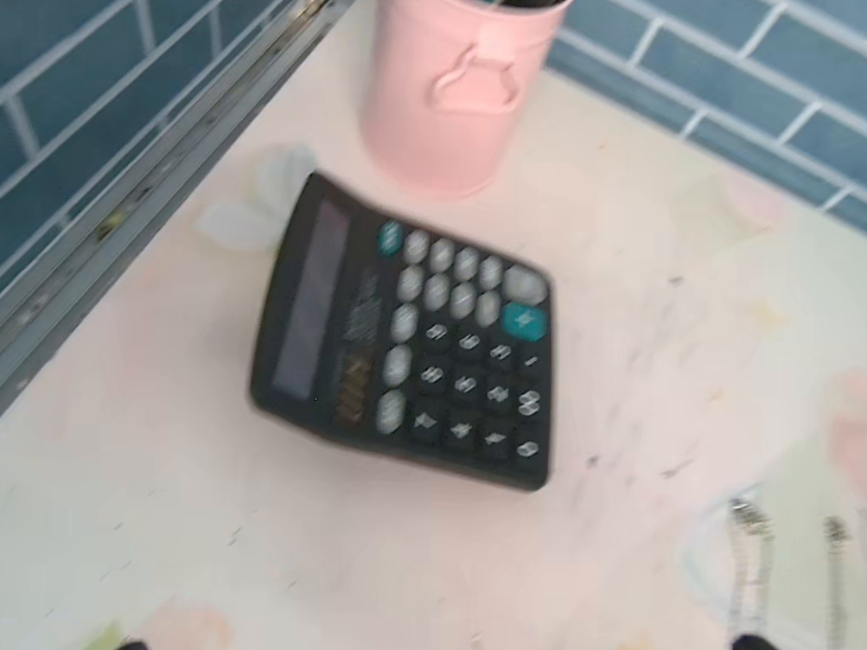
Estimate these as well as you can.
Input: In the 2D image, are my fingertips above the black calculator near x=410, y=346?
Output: no
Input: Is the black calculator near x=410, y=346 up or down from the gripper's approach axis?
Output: down
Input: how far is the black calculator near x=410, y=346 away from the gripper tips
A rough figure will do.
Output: 0.18 meters
